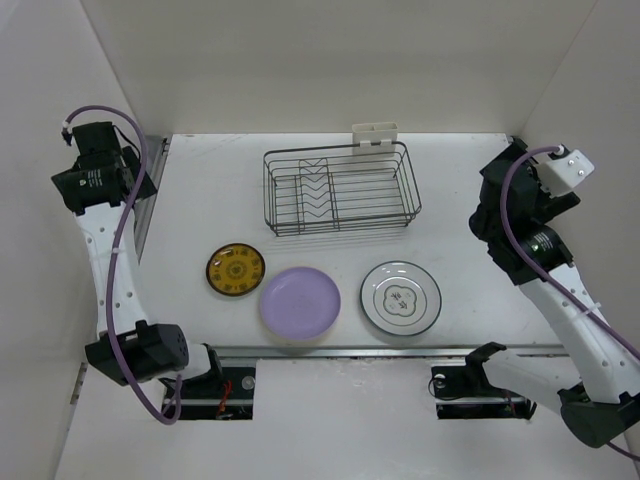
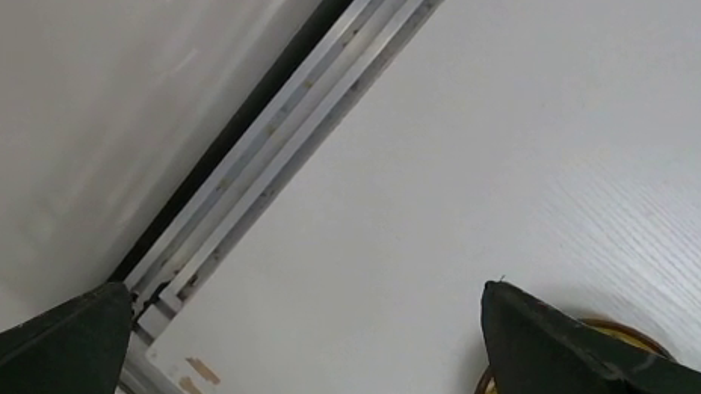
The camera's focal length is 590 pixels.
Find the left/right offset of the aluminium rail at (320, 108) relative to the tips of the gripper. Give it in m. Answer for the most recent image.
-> Right 0.004 m
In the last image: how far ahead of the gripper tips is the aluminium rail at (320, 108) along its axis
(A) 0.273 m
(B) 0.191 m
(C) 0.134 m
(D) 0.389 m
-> A
